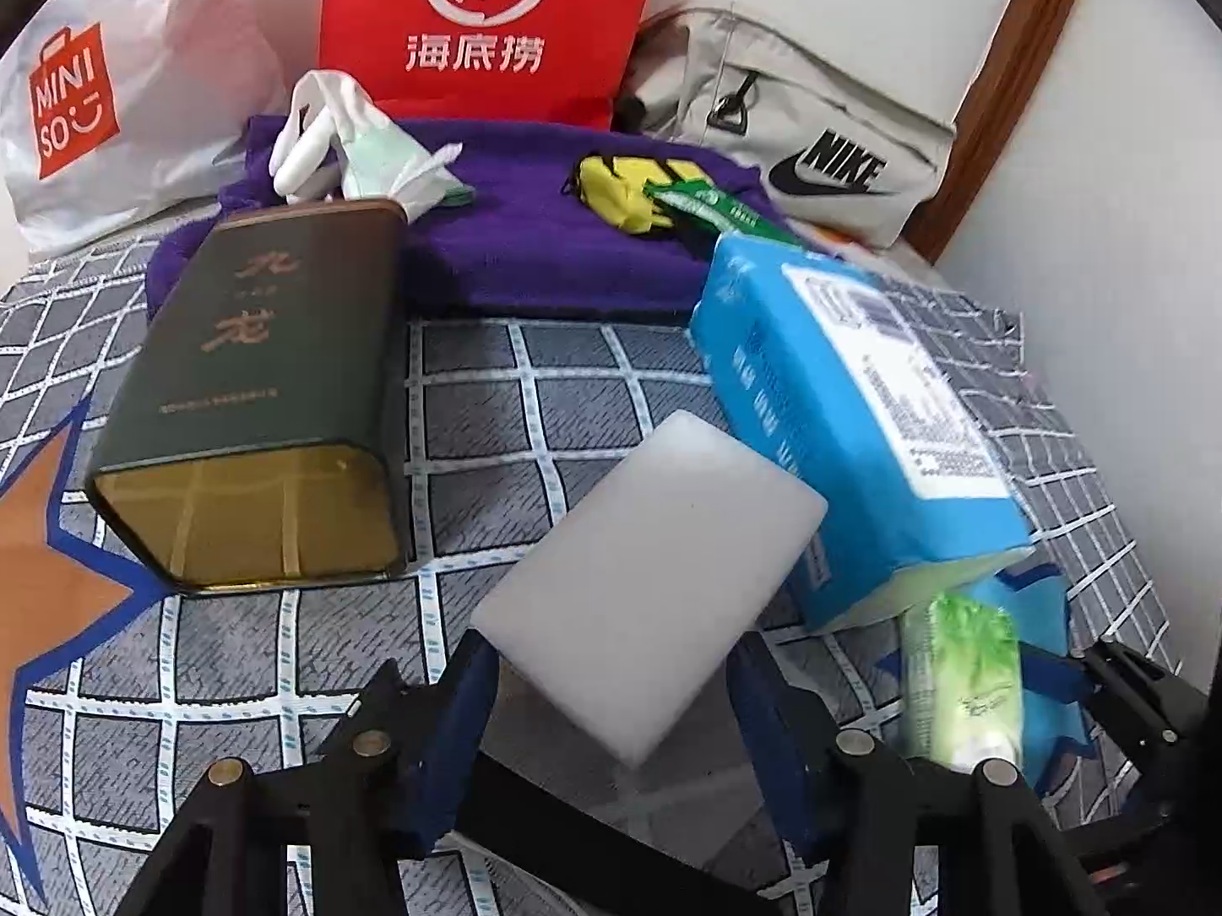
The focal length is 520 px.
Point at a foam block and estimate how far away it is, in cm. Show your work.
Pixel: (636, 596)
Edges: (575, 507), (735, 641)
Apparent size = √((735 − 575)² + (641 − 507)²) = 209 px
Physical size ≈ 4.8 cm
Distance = focal length × physical size / apparent size = 520 × 4.8 / 209 = 11.9 cm
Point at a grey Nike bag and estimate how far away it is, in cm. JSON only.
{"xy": [847, 158], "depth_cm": 34.4}
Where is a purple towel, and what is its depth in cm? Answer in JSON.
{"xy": [528, 249], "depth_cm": 19.0}
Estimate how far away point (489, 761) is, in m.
0.116
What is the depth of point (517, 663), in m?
0.106
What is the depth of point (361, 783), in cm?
6.4
